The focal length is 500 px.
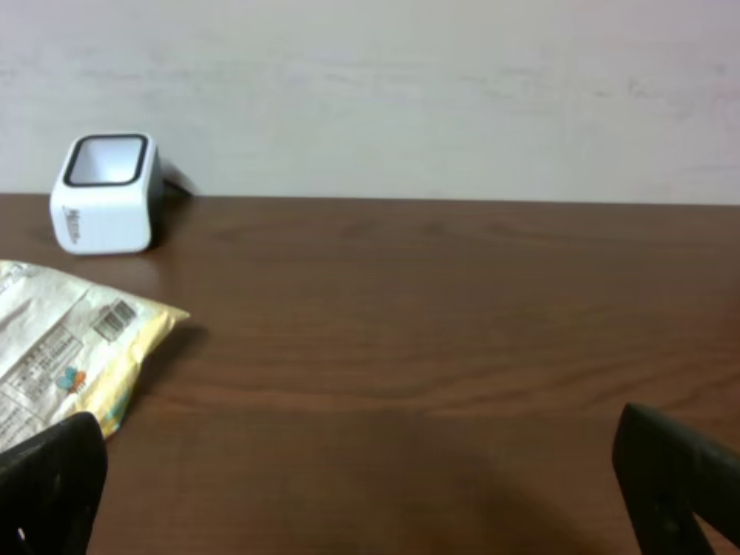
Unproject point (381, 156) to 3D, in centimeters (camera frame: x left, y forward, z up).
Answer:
(-1.3, 56.8, 13.7)

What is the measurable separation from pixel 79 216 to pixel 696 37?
2.041 feet

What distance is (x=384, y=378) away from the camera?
0.34m

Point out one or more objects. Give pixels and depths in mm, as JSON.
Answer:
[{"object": "plain pale wall", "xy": [481, 93], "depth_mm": 534}]

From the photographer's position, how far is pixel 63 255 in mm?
468

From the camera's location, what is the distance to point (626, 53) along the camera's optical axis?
515mm

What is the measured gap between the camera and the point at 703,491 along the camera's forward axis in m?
0.07

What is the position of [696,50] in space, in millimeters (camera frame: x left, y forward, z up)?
(-330, 514, 231)

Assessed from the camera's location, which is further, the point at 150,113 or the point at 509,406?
the point at 150,113

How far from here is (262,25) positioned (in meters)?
0.50

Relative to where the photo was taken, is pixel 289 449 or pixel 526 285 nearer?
pixel 289 449

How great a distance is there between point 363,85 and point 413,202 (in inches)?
5.61

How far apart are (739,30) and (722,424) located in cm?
41.7

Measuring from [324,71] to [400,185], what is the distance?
0.496 ft

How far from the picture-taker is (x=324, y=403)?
1.042 ft

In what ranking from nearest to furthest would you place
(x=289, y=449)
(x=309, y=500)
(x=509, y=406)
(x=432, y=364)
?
(x=309, y=500), (x=289, y=449), (x=509, y=406), (x=432, y=364)

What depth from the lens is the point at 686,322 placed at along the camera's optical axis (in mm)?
400

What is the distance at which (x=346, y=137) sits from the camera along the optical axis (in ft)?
1.83
